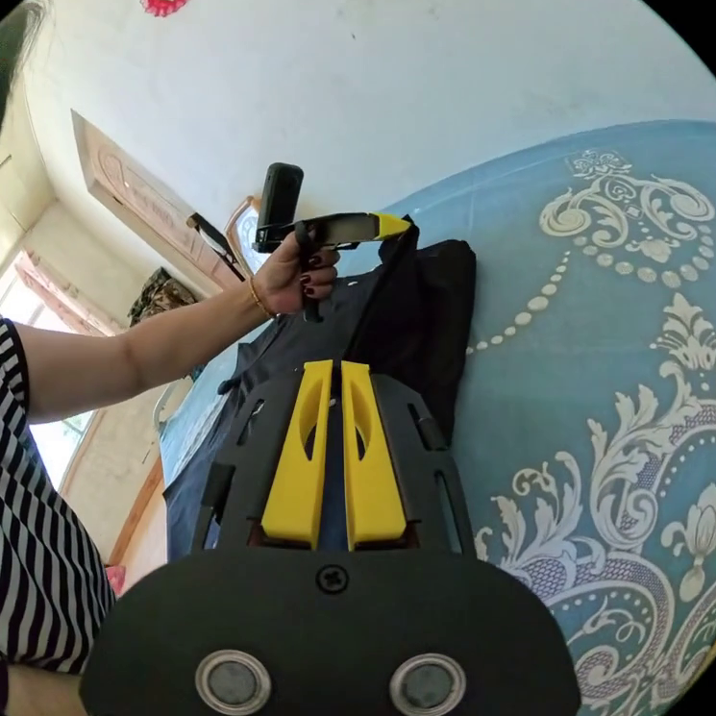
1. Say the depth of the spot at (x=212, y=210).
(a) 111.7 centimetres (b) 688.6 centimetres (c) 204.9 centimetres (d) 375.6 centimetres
a
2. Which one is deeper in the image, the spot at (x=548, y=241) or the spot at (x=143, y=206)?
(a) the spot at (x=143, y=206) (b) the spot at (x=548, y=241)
a
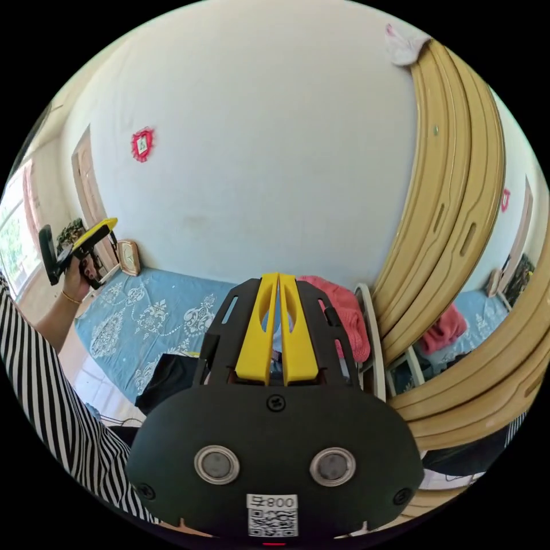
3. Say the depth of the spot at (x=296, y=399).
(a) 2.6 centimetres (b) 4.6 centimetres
b
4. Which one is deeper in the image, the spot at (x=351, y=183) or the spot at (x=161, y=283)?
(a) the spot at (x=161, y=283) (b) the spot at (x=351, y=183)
a
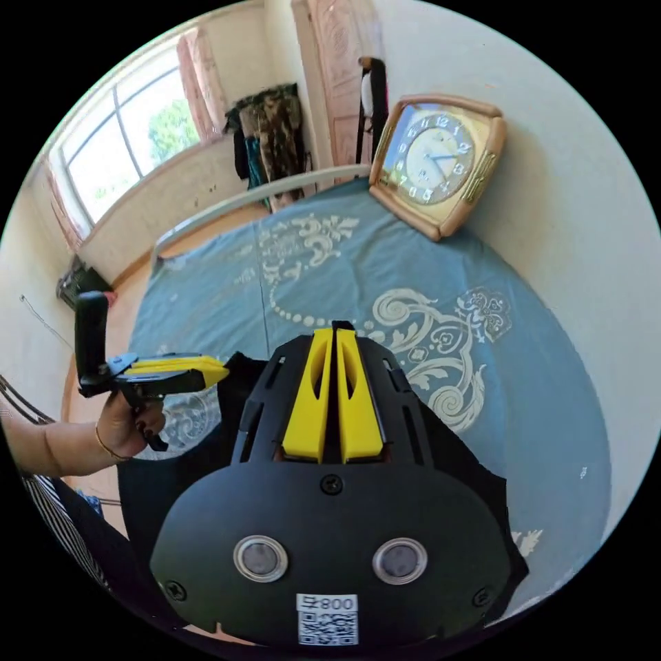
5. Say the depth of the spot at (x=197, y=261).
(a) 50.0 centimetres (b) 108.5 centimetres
a
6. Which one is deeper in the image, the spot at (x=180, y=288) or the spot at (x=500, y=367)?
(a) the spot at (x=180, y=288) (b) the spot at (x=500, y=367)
a
